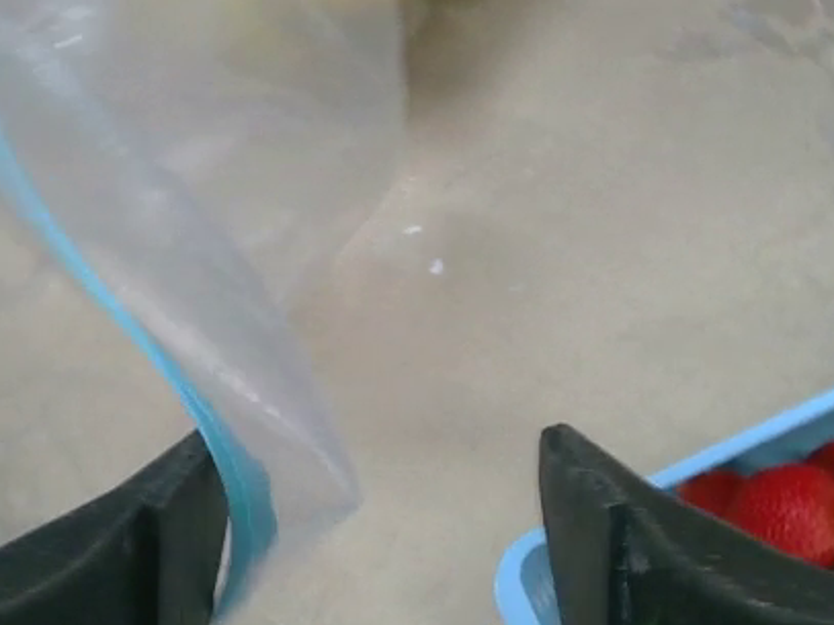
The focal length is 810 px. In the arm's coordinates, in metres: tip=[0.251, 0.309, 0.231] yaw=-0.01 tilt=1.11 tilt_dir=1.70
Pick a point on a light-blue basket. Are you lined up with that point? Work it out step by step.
Light-blue basket: at (525, 601)
Spot straight below the gripper: (516, 485)
Gap right in the image ≈ 0.011 m
Gap up in the image ≈ -0.041 m
Image right, in the arm's axes = (cos(yaw), sin(yaw)) = (cos(-0.01), sin(-0.01)) = (1.000, -0.010)
Image up, in the arm's axes = (-sin(yaw), cos(yaw)) = (0.010, 1.000)
Move = gap right × image right + gap up × image up = 0.011 × (1.000, -0.010) + (-0.041) × (0.010, 1.000) = (0.011, -0.041) m
Goal = tip + move = (0.251, 0.309) + (0.011, -0.041) = (0.262, 0.268) m
Length of the move = √(0.011² + (-0.041)²) = 0.042 m
Lined up (within 0.02 m)? 0.042 ≥ 0.02, so no
